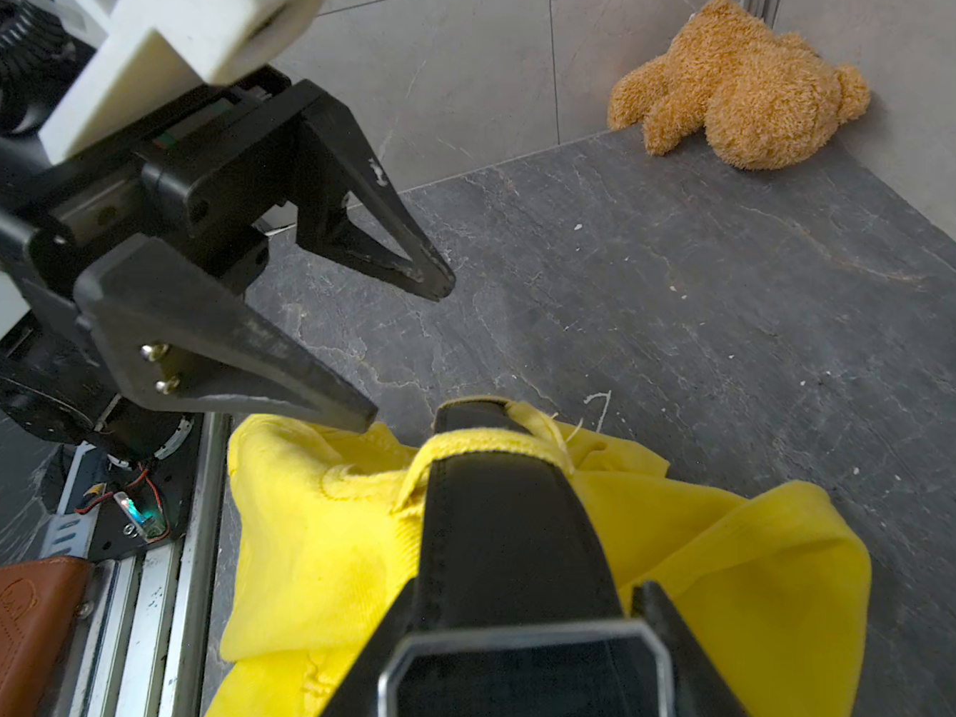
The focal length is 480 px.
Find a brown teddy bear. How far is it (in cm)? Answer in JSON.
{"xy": [746, 81], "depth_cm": 48.4}
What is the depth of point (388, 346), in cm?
46.6
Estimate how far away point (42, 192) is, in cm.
13.1
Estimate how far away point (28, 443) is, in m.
0.447
